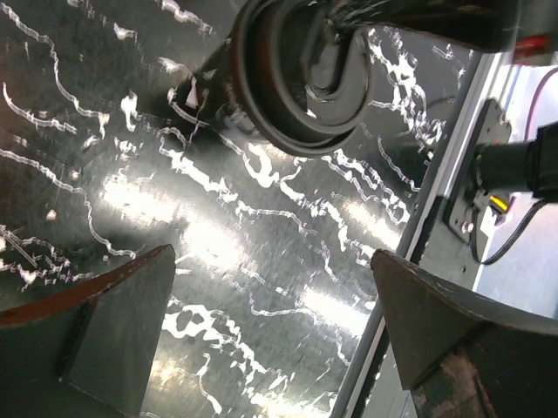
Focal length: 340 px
From where this photo was taken, how far away is pixel column 477, row 116? Answer: around 18 in
From this vantage point, how far off is pixel column 534, row 50? Answer: around 5 in
I need to know: is pixel column 191, row 401 over 17 in from the camera? (Y/N) Answer: N
Find the distance between pixel column 114, row 213 and the camera. Answer: around 9 in
